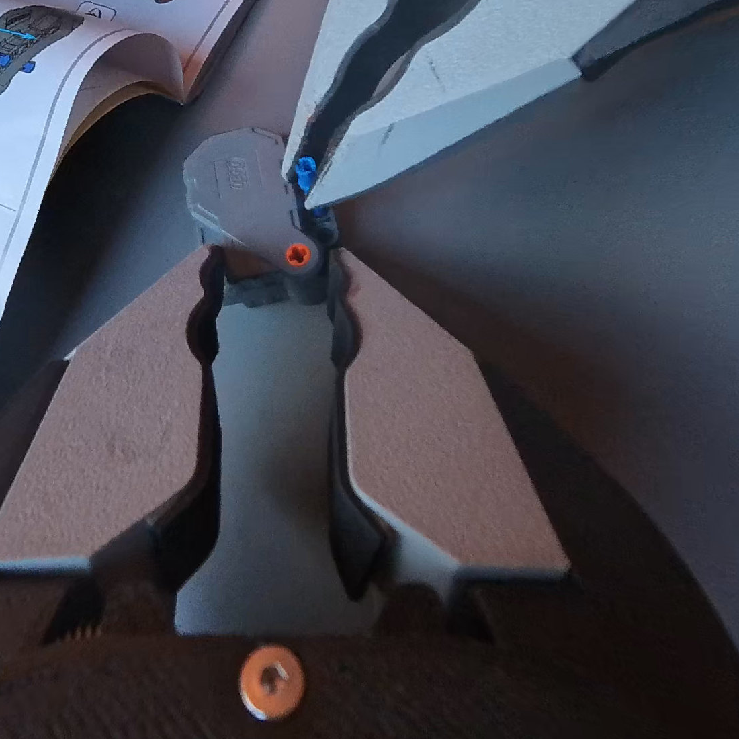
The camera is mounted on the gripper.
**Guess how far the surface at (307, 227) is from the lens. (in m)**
It's 0.143m away.

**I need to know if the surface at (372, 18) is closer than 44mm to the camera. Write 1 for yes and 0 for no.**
0

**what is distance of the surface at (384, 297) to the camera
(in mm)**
112mm, roughly.

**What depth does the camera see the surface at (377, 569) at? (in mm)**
76mm or so.

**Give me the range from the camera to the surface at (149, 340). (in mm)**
Estimated at 93mm.

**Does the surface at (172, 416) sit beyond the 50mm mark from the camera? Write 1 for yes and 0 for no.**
1

